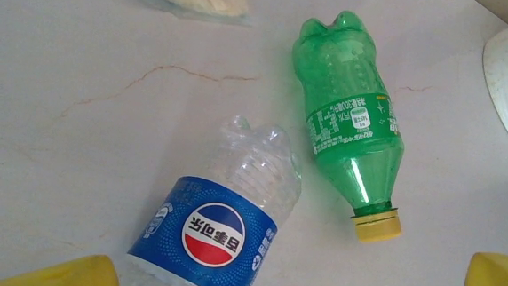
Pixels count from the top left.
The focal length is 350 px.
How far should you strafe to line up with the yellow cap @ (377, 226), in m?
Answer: right 0.057 m
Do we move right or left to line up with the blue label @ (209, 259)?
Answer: left
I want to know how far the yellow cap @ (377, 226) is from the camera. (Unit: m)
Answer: 0.224 m
